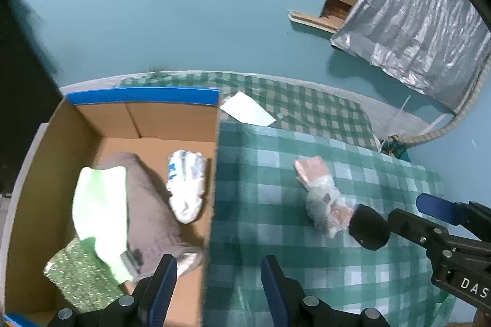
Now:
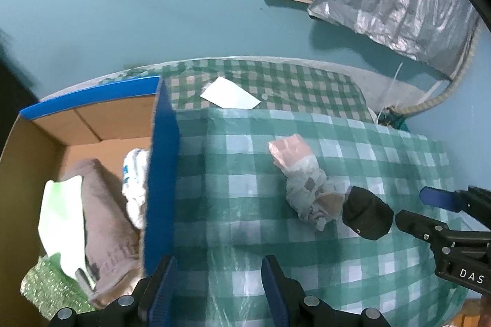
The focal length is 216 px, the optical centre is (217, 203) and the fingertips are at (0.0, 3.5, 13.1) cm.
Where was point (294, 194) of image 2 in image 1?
[313, 206]
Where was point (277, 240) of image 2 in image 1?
[295, 243]
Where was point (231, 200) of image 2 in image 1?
[259, 205]
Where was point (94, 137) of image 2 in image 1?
[135, 133]
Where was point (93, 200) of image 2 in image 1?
[140, 191]
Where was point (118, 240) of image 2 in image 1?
[166, 229]
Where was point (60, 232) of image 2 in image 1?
[99, 217]
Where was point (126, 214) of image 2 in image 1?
[169, 207]
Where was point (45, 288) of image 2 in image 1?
[75, 270]
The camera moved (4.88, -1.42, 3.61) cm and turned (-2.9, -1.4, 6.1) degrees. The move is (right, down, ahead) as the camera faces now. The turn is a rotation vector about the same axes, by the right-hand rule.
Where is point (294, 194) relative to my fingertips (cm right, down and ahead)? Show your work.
In image 1: (313, 206)
Lens distortion: too large to triangulate
Depth by eye ~ 23.1 cm
Right of the camera ~ 8.7 cm
Down from the camera ~ -0.9 cm
Offset = (right, down, depth) - fingertips = (8.7, -0.9, 23.1) - (0.0, 3.5, 13.1) = (8.7, -4.4, 10.0) cm
Is that point where the fingertips would close? no
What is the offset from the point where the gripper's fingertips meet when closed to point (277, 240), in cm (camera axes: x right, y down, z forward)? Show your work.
In image 1: (295, 243)
Lens distortion: too large to triangulate
Depth by eye ~ 24.7 cm
Right of the camera ~ 7.2 cm
Down from the camera ~ 4.5 cm
Offset = (right, down, depth) - fingertips = (7.2, 4.5, 24.7) - (0.0, 3.5, 13.1) = (7.2, 1.0, 11.6) cm
Is that point where the fingertips would close? no
